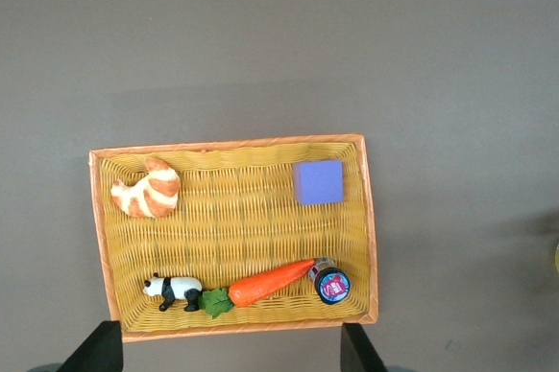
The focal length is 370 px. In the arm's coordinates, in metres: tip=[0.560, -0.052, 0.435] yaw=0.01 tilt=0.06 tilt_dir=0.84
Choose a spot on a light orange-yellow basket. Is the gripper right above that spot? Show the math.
Light orange-yellow basket: pixel (237, 224)
Going straight down, the gripper lands at: (238, 230)
Error right in the image ≈ -0.002 m
Error up in the image ≈ 0.009 m
Image right, in the arm's axes = (cos(yaw), sin(yaw)) = (cos(0.01), sin(0.01)) = (1.000, 0.010)
Image up, in the arm's axes = (-sin(yaw), cos(yaw)) = (-0.010, 1.000)
Move = error right × image right + error up × image up = -0.002 × (1.000, 0.010) + 0.009 × (-0.010, 1.000) = (-0.002, 0.009) m
New position = tip + move = (0.560, -0.052) + (-0.002, 0.009) = (0.558, -0.043) m
Length of the move = √((-0.002)² + 0.009²) = 0.009 m
Lined up (within 0.02 m)? 0.009 < 0.02, so yes
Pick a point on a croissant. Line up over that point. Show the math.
Croissant: pixel (152, 197)
Going straight down, the gripper lands at: (238, 230)
Error right in the image ≈ -0.124 m
Error up in the image ≈ 0.057 m
Image right, in the arm's axes = (cos(yaw), sin(yaw)) = (cos(0.01), sin(0.01)) = (1.000, 0.010)
Image up, in the arm's axes = (-sin(yaw), cos(yaw)) = (-0.010, 1.000)
Move = error right × image right + error up × image up = -0.124 × (1.000, 0.010) + 0.057 × (-0.010, 1.000) = (-0.125, 0.056) m
New position = tip + move = (0.560, -0.052) + (-0.125, 0.056) = (0.435, 0.004) m
Length of the move = √((-0.125)² + 0.056²) = 0.137 m
Lined up before the move (within 0.02 m)? 0.137 ≥ 0.02, so no
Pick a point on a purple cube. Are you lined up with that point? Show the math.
Purple cube: pixel (319, 180)
Going straight down, the gripper lands at: (238, 230)
Error right in the image ≈ 0.119 m
Error up in the image ≈ 0.076 m
Image right, in the arm's axes = (cos(yaw), sin(yaw)) = (cos(0.01), sin(0.01)) = (1.000, 0.010)
Image up, in the arm's axes = (-sin(yaw), cos(yaw)) = (-0.010, 1.000)
Move = error right × image right + error up × image up = 0.119 × (1.000, 0.010) + 0.076 × (-0.010, 1.000) = (0.118, 0.077) m
New position = tip + move = (0.560, -0.052) + (0.118, 0.077) = (0.678, 0.025) m
Length of the move = √(0.118² + 0.077²) = 0.141 m
Lined up (within 0.02 m)? 0.141 ≥ 0.02, so no
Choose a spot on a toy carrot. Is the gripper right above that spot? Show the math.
Toy carrot: pixel (248, 290)
Going straight down, the gripper lands at: (238, 230)
Error right in the image ≈ 0.012 m
Error up in the image ≈ -0.091 m
Image right, in the arm's axes = (cos(yaw), sin(yaw)) = (cos(0.01), sin(0.01)) = (1.000, 0.010)
Image up, in the arm's axes = (-sin(yaw), cos(yaw)) = (-0.010, 1.000)
Move = error right × image right + error up × image up = 0.012 × (1.000, 0.010) + (-0.091) × (-0.010, 1.000) = (0.013, -0.091) m
New position = tip + move = (0.560, -0.052) + (0.013, -0.091) = (0.573, -0.143) m
Length of the move = √(0.013² + (-0.091)²) = 0.092 m
Lined up (within 0.02 m)? 0.092 ≥ 0.02, so no
